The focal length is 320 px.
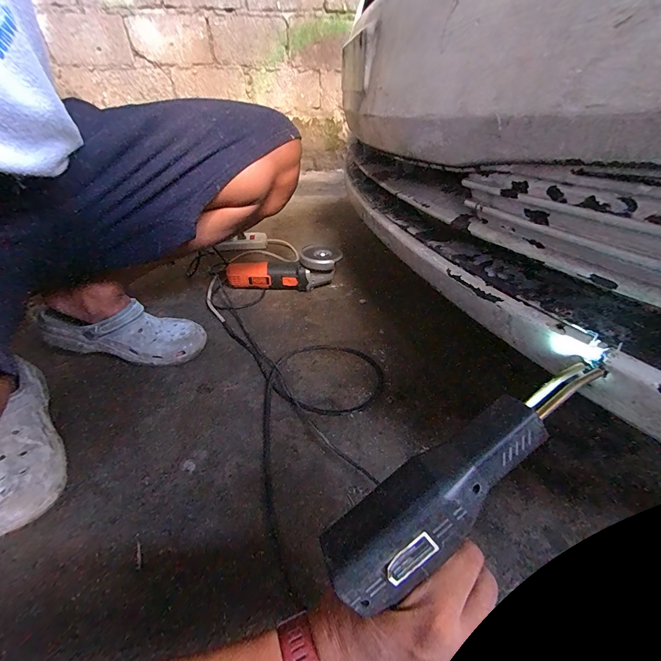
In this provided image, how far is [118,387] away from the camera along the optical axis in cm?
54.9

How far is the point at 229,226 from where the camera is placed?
49.3cm

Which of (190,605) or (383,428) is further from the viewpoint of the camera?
(383,428)

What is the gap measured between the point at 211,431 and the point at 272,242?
2.345 feet

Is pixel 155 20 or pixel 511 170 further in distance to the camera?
pixel 155 20

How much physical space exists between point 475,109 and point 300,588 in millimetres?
468

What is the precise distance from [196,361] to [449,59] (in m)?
0.571

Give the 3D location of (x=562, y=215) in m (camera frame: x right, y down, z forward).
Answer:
(0.168, -0.084, 0.229)

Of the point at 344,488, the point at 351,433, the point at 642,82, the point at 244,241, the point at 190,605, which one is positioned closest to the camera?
the point at 642,82

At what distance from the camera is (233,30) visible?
1.669 metres

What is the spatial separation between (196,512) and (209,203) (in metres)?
0.402

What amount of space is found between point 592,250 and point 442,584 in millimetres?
243

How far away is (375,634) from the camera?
19.1 cm

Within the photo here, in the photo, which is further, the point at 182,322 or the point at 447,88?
the point at 182,322

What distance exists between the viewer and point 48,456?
0.415m

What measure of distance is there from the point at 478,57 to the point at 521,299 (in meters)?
0.190

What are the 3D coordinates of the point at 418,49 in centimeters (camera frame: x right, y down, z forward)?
(8.7, -27.8, 31.3)

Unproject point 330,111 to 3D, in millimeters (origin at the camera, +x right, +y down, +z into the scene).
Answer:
(2, -1357, 1955)

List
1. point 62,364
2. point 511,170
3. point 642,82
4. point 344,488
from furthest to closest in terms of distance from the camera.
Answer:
point 62,364
point 344,488
point 511,170
point 642,82

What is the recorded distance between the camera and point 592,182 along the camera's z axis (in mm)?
205

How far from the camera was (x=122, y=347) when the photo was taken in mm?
570

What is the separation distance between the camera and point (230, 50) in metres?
1.720

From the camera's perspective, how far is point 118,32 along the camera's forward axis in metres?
1.608
